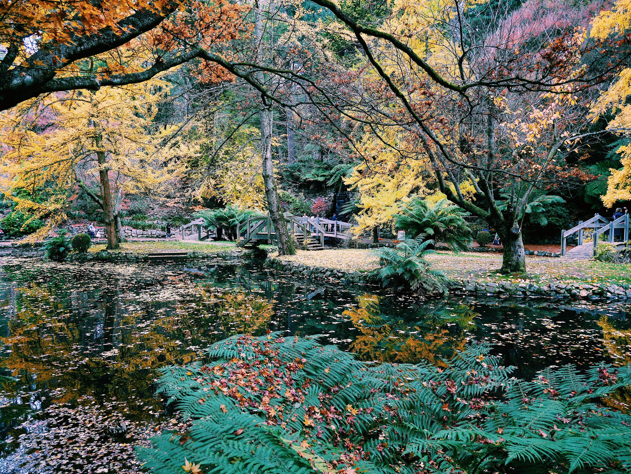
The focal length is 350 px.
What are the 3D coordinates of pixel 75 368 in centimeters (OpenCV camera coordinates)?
(-280, 154, 404)

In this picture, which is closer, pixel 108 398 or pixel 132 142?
pixel 108 398

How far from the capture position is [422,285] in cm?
782

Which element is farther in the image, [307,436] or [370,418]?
[370,418]

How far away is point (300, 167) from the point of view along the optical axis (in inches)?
1010

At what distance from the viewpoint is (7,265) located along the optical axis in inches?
483

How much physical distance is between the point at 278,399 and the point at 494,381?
1656 millimetres

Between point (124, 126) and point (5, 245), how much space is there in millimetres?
10376

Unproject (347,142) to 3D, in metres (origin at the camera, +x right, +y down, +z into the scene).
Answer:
(0.50, -1.47, 5.39)

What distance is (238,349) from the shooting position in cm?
340

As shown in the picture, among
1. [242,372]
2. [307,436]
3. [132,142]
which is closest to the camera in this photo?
[307,436]

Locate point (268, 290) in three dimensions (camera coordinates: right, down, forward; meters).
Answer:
(-1.18, 1.35, 8.70)

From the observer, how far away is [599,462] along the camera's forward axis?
131 cm

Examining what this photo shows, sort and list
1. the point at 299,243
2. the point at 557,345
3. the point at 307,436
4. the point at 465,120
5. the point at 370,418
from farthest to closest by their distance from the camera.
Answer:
the point at 299,243 → the point at 465,120 → the point at 557,345 → the point at 370,418 → the point at 307,436

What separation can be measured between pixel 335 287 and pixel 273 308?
257cm

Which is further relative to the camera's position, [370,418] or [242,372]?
[242,372]

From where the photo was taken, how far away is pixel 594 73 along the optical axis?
4.51 m

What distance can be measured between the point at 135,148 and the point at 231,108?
13.8ft

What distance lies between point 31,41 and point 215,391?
3092 mm

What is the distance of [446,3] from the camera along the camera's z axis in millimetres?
7348

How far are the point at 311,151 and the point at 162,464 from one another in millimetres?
25601

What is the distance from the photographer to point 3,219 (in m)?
19.7

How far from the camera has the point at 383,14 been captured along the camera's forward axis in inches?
586
